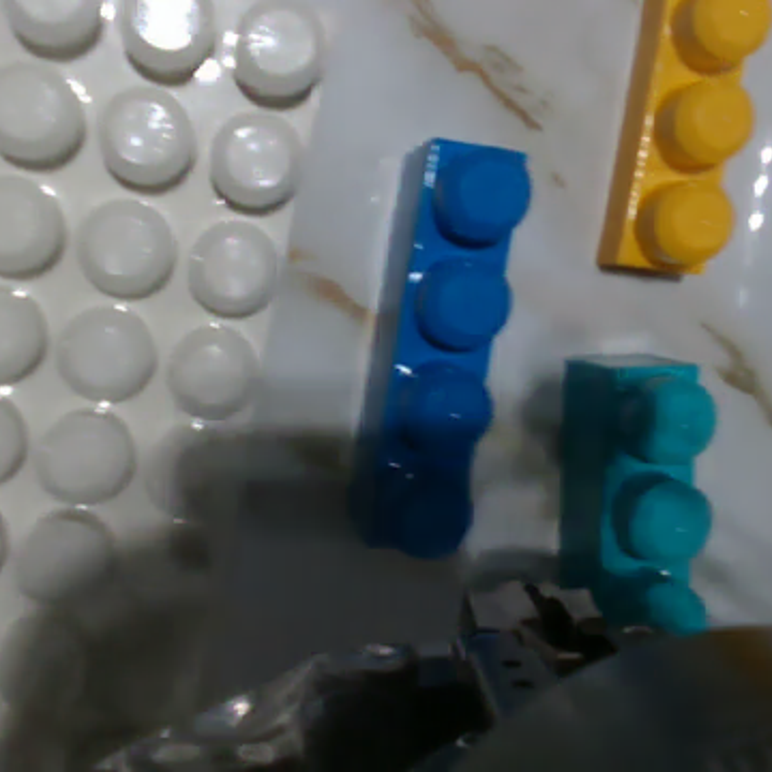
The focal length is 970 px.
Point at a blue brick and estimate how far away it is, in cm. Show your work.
Location: (466, 183)
Edges: (402, 549), (473, 144)
Size in the image = √((473 − 402)² + (549 − 144)²) = 411 px
Actual size ≈ 11.9 cm
Distance = focal length × actual size / size in the image = 970 × 11.9 / 411 = 28.1 cm
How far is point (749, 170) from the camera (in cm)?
34.7
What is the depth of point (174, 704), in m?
0.308
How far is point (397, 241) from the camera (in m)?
0.315
